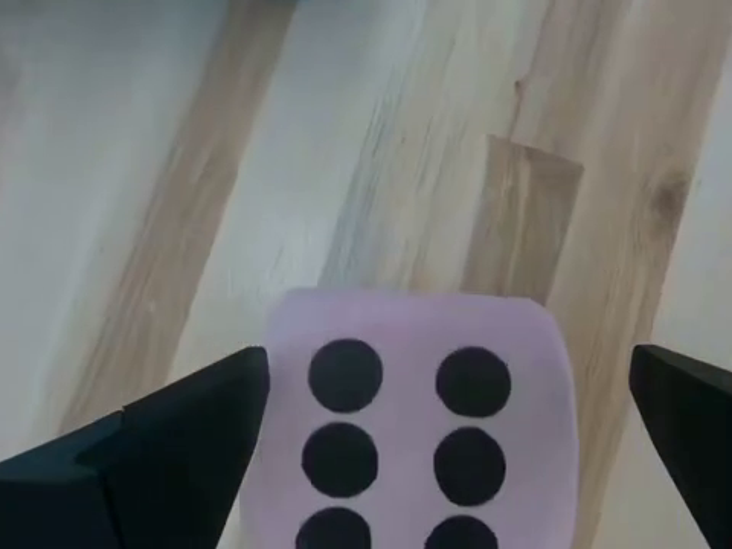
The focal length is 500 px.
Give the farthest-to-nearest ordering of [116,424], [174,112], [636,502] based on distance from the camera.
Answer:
[174,112] > [636,502] > [116,424]

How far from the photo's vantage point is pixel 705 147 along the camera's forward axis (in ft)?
0.619

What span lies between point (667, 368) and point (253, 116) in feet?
0.561

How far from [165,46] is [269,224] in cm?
8.4

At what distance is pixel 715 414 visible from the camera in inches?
3.04

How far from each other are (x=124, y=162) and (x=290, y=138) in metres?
0.066

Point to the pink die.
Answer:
[417,420]

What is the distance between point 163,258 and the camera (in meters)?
0.198

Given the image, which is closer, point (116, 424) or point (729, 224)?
point (116, 424)

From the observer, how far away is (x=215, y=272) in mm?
197

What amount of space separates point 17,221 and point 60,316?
41 millimetres

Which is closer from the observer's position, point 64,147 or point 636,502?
point 636,502

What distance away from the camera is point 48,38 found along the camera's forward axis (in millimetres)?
209

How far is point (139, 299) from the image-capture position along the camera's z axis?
197 millimetres

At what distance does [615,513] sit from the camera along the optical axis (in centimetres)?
18.0

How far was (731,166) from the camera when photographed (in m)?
0.187

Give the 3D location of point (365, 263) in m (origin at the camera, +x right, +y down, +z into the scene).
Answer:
(0.000, -0.004, 0.193)

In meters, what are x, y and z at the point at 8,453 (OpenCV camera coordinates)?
(-0.133, 0.067, 0.196)
